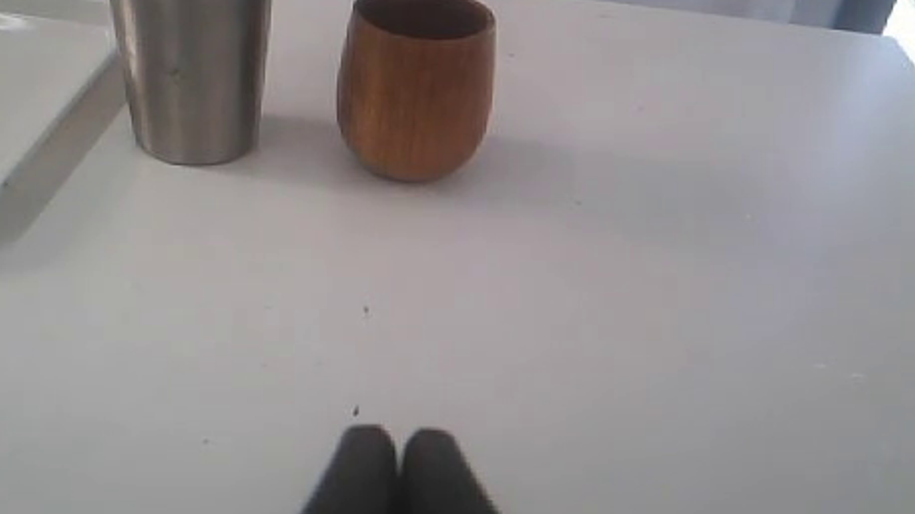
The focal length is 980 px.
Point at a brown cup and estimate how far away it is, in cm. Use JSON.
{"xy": [415, 80], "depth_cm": 44.6}
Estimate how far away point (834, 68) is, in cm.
66.6
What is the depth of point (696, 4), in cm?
75.4
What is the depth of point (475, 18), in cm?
48.3
